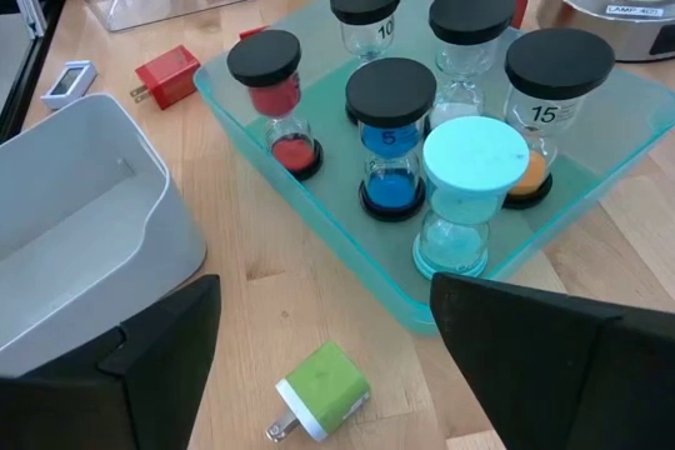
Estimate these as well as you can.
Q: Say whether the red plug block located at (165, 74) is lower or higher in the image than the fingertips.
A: higher
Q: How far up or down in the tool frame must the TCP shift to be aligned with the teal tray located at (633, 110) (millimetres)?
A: up: 36
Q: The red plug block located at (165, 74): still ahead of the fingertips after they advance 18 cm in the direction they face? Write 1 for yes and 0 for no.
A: 1
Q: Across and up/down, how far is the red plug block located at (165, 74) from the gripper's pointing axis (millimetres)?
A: left: 135, up: 53
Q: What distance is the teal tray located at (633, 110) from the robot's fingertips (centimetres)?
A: 23.4
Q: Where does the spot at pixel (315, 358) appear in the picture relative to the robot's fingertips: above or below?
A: below
